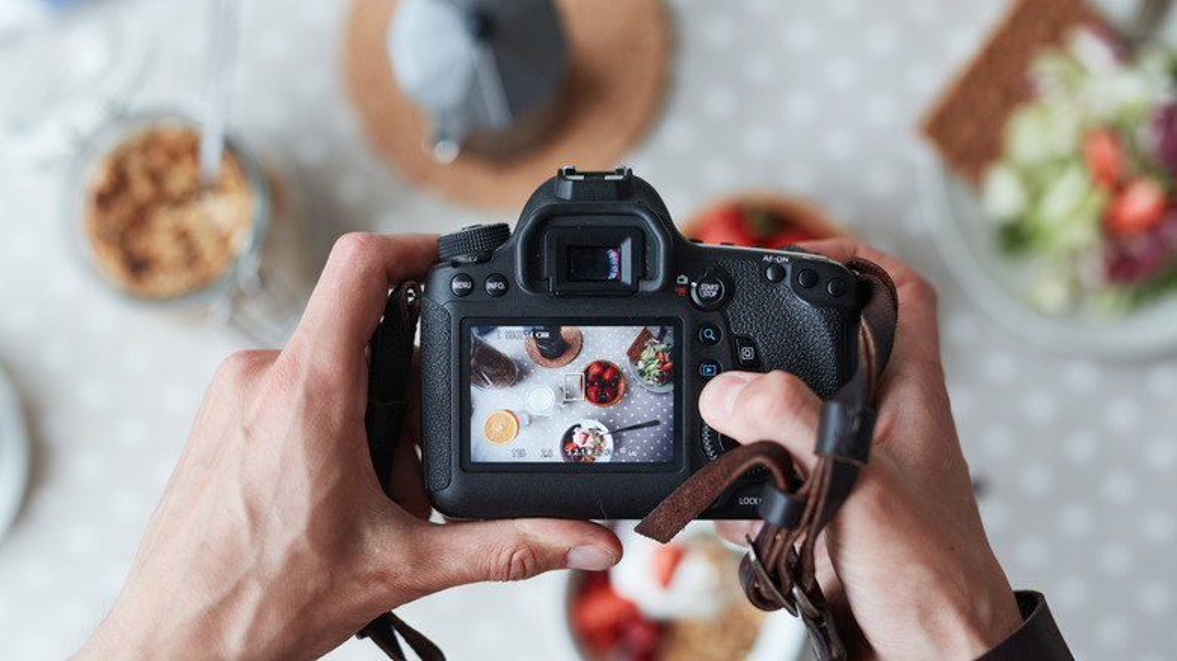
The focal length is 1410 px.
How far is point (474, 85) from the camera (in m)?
0.62
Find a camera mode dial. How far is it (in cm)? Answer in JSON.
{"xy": [473, 243], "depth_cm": 45.7}
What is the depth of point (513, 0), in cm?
62.0
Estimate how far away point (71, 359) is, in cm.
68.5
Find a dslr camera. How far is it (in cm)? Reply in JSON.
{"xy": [605, 352], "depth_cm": 45.8}
